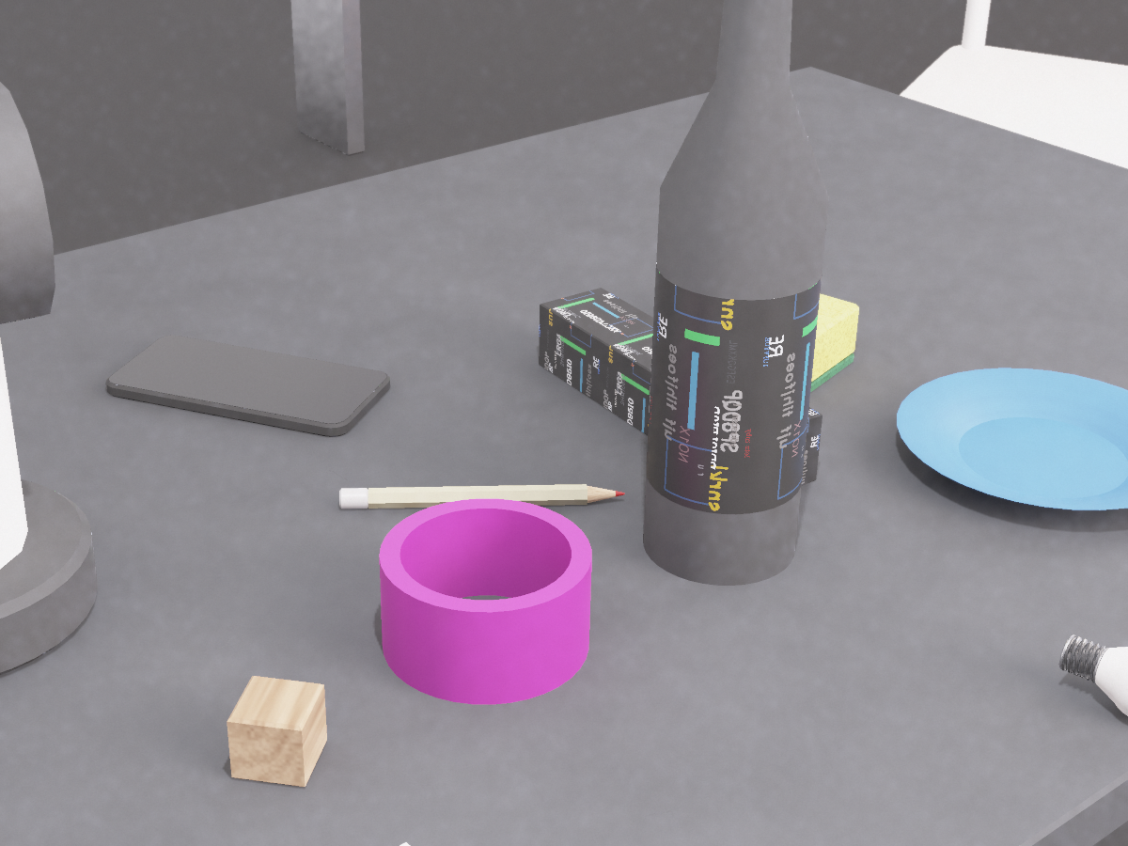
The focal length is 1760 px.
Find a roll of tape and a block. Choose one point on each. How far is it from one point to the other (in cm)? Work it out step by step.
Roll of tape: pixel (484, 632), depth: about 74.2 cm
Block: pixel (277, 730), depth: about 69.7 cm
Difference across the image: about 8.7 cm
Depth difference = 74.2 - 69.7 = 4.5 cm
Total distance = sqrt(difference across the image^2 + depth difference^2) = sqrt(8.7^2 + 4.5^2) = 9.8 cm
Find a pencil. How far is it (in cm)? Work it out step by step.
Pixel: (471, 492)
Edge pixels: (339, 498), (624, 493)
Size in pixels = sqrt((624 - 339)^2 + (498 - 493)^2) = 285 px
Real size: about 14.6 cm
Distance = focal length * real size / size in pixels = 1760 * 14.6 / 285 = 90.2 cm
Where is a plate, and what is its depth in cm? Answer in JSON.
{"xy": [1024, 435], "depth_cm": 98.0}
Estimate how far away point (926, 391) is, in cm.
99.6
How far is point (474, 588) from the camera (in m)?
0.832
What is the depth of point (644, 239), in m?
1.235
